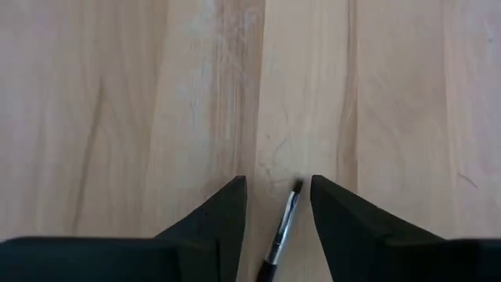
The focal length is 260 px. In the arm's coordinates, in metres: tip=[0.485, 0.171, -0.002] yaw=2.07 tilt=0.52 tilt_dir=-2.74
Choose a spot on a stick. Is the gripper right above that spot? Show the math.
Stick: pixel (283, 227)
Spot straight below the gripper: (278, 184)
Offset right in the image ≈ 0.002 m
Offset up in the image ≈ -0.017 m
Image right, in the arm's axes = (cos(yaw), sin(yaw)) = (cos(2.07), sin(2.07)) = (-0.479, 0.878)
Image up, in the arm's axes = (-sin(yaw), cos(yaw)) = (-0.878, -0.479)
Move = offset right · image right + offset up · image up = 0.002 · (-0.479, 0.878) + (-0.017) · (-0.878, -0.479) = (0.014, 0.010) m
Target = tip + move = (0.485, 0.171) + (0.014, 0.010) = (0.499, 0.181) m
Length of the move = √(0.014² + 0.010²) = 0.017 m
Lined up (within 0.02 m)? 0.017 < 0.02, so yes
